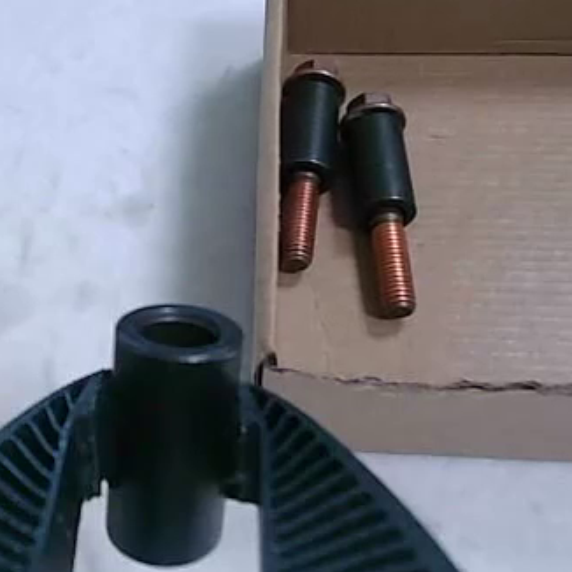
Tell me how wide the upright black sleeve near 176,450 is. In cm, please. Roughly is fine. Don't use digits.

Two centimetres.

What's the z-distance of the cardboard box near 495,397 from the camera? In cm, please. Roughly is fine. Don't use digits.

Seventeen centimetres.

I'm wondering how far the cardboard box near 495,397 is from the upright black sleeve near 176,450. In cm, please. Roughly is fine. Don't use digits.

Nine centimetres.

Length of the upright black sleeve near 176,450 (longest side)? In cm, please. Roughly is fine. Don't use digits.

Four centimetres.

